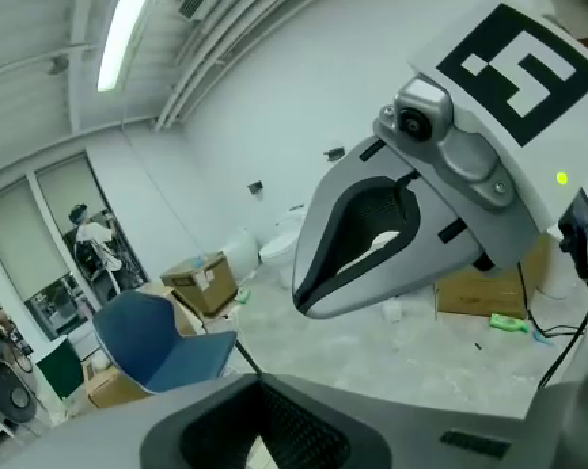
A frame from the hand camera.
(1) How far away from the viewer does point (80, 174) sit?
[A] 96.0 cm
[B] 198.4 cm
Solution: B
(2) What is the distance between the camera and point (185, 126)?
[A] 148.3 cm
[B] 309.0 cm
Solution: B
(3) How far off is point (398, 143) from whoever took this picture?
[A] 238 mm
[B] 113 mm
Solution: B
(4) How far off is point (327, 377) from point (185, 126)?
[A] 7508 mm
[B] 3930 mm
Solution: B
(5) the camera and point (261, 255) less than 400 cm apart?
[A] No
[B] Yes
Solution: B
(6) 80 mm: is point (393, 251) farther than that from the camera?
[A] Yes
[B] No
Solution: A
